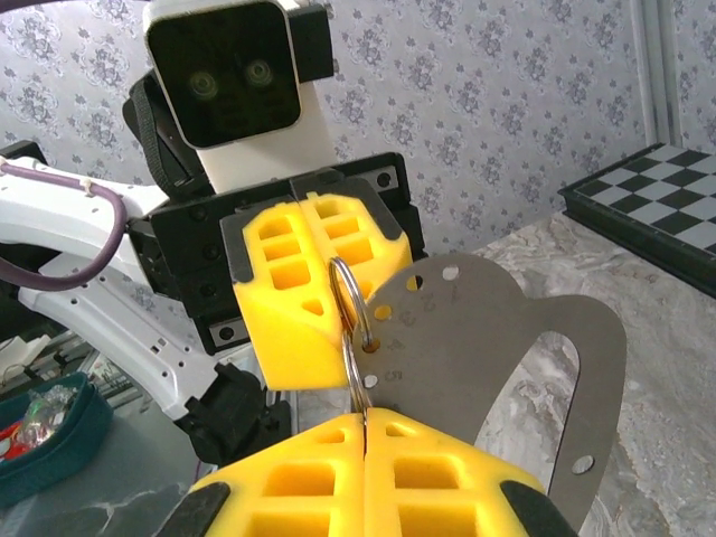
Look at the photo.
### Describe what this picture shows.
Two yellow robot grippers are at a metal ring joined to a flat grey plate with holes, above a marbled surface with a chessboard on it.

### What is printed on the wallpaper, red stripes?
No, a grey floral pattern.

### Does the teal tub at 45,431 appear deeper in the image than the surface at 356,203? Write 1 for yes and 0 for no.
1

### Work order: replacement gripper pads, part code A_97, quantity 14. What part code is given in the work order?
A_97

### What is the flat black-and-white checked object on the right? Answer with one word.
Chessboard

